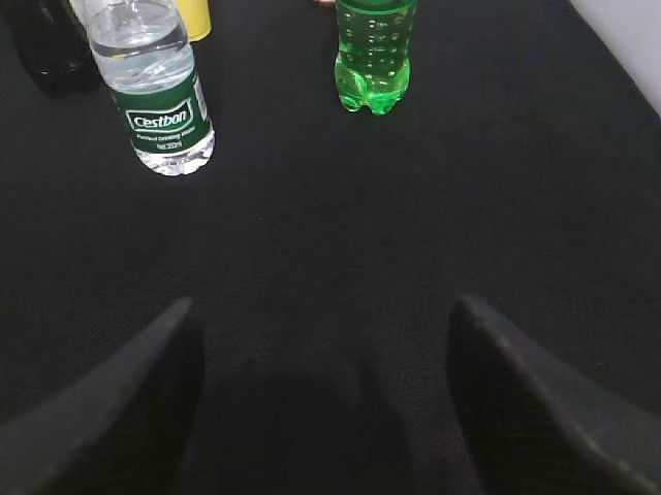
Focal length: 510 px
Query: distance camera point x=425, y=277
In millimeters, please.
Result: approx. 300 mm
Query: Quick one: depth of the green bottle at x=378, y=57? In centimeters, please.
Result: approx. 36.2 cm
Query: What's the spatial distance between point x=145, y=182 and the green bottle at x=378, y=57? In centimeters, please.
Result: approx. 18.5 cm
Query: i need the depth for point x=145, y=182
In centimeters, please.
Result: approx. 34.8 cm
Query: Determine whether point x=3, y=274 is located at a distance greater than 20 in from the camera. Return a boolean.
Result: false
